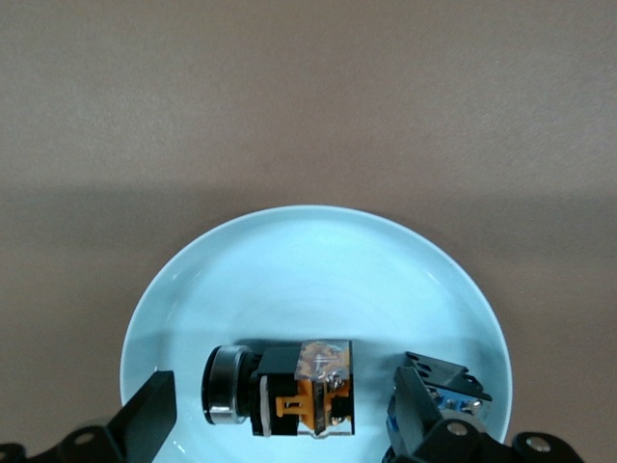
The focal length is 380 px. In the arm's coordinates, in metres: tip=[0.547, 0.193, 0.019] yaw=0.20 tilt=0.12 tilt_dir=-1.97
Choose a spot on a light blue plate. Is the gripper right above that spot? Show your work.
Light blue plate: pixel (294, 272)
Spot straight below the gripper: (288, 377)
Gap right in the image ≈ 0.001 m
Gap up in the image ≈ 0.040 m
Image right, in the arm's axes = (cos(yaw), sin(yaw)) = (cos(0.20), sin(0.20)) = (0.980, 0.199)
Image up, in the arm's axes = (-sin(yaw), cos(yaw)) = (-0.199, 0.980)
Move = gap right × image right + gap up × image up = 0.001 × (0.980, 0.199) + 0.040 × (-0.199, 0.980) = (-0.007, 0.039) m
Target = tip + move = (0.547, 0.193) + (-0.007, 0.039) = (0.540, 0.232) m
Distance to move = √((-0.007)² + 0.039²) = 0.040 m
Lined up (within 0.02 m)? 0.040 ≥ 0.02, so no
